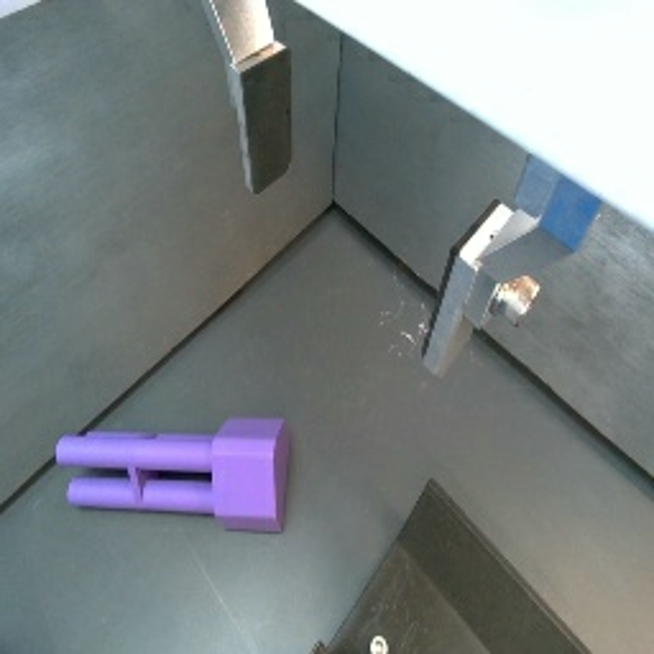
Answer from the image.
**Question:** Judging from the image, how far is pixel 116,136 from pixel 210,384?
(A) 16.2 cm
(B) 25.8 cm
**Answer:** A

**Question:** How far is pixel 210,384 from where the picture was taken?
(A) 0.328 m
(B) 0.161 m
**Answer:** A

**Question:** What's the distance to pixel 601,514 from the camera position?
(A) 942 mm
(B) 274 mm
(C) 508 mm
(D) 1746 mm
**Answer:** B

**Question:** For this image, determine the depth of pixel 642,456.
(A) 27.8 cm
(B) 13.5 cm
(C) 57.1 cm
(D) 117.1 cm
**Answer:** A

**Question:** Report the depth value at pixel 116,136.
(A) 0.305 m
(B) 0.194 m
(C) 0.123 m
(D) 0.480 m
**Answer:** A

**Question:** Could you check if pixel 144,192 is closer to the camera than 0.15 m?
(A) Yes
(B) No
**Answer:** B

